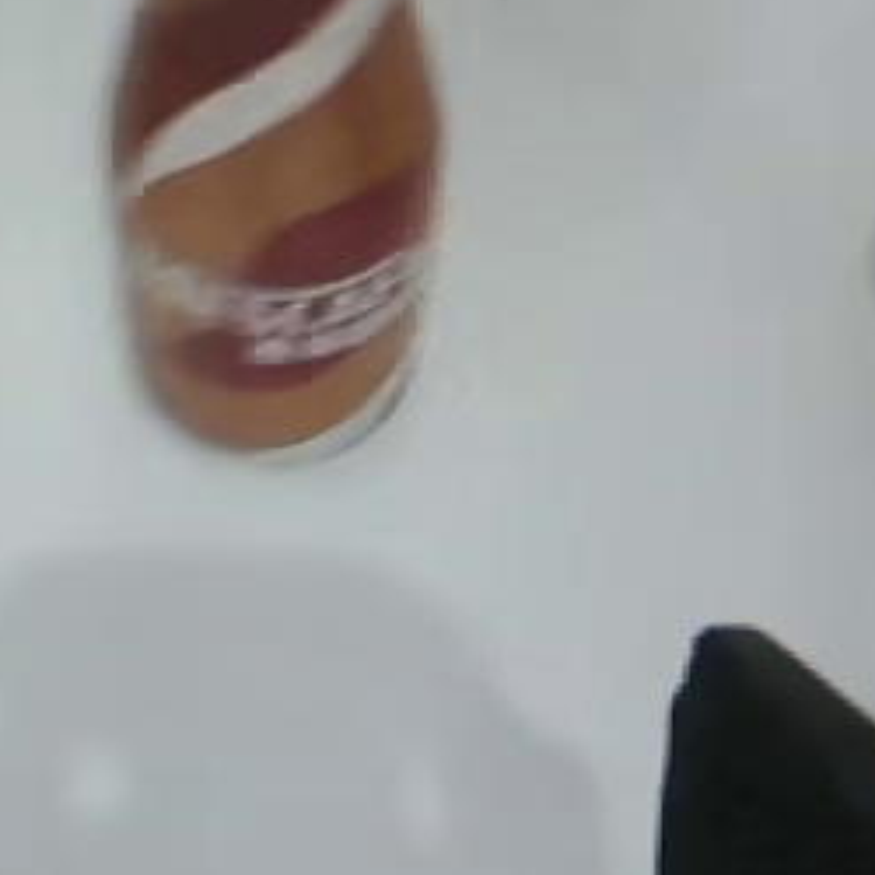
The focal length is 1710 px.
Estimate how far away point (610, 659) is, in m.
0.296
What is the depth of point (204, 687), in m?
0.292
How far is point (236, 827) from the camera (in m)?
0.281
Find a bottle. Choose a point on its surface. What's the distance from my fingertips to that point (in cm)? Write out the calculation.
Where the fingertips would meet: pixel (246, 772), depth ~ 12.1 cm
Bottle: pixel (274, 106), depth ~ 23.0 cm
Ahead = object depth - fingertip depth = 23.0 - 12.1 = 10.9 cm
Right of the fingertips ~ 0.3 cm
Down from the fingertips ~ -6.6 cm
Total distance = sqrt(ahead**2 + right**2 + down**2) = sqrt(10.9**2 + 0.3**2 + (-6.6)**2) = 12.7 cm
